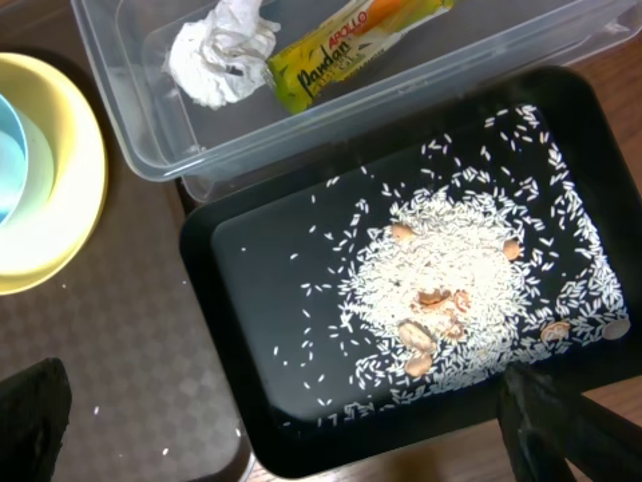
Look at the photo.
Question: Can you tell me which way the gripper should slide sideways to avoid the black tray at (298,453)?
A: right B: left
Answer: B

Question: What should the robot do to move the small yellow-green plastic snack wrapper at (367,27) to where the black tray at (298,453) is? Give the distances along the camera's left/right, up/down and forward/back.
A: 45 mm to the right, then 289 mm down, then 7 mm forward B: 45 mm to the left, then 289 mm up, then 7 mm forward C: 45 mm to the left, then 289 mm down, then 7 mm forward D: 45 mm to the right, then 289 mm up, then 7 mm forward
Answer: C

